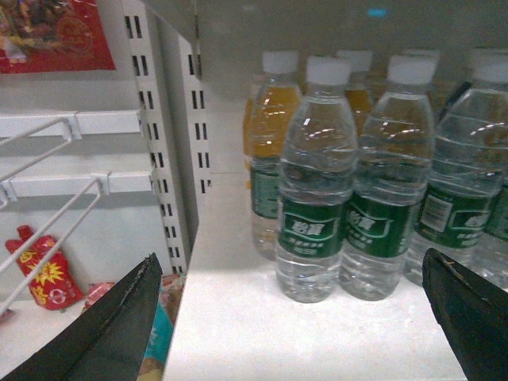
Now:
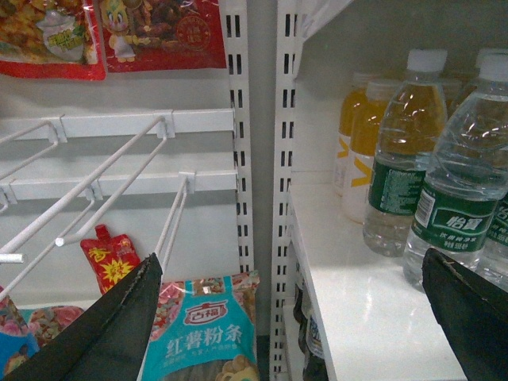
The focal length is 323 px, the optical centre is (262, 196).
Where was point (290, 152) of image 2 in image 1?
[207, 153]
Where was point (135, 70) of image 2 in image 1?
[28, 71]
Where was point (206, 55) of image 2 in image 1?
[93, 56]
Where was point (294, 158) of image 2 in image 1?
[211, 159]
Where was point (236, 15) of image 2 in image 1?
[135, 16]
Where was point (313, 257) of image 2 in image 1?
[197, 260]
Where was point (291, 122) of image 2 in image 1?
[204, 124]
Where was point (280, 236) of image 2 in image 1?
hidden
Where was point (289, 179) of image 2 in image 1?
[209, 181]
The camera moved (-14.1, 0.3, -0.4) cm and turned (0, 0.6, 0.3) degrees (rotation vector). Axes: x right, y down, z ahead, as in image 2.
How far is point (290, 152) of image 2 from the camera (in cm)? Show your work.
Same point in image 1: (207, 153)
Lens distortion: small
Without the rotation = (207, 153) rotated by (0, -0.6, -0.3) degrees = (203, 153)
Shift in x = 203 - 290 = -87 px
Pixels from centre = 203 - 262 = -59 px
Depth = (focal length * move right - pixels from centre * move ahead) / shift = (323 * (-14.1) - (-59) * (-0.4)) / (-87) = (-4554.3 - 23.6) / (-87) = -4577.9 / (-87) = 52.6 cm
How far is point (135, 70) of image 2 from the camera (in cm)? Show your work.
Same point in image 1: (28, 71)
Lens distortion: small
Without the rotation = (28, 71) rotated by (0, -0.6, -0.3) degrees = (22, 71)
Shift in x = 22 - 135 = -113 px
Pixels from centre = 22 - 262 = -240 px
Depth = (focal length * move right - pixels from centre * move ahead) / shift = (323 * (-14.1) - (-240) * (-0.4)) / (-113) = (-4554.3 - 96) / (-113) = -4650.3 / (-113) = 41.2 cm
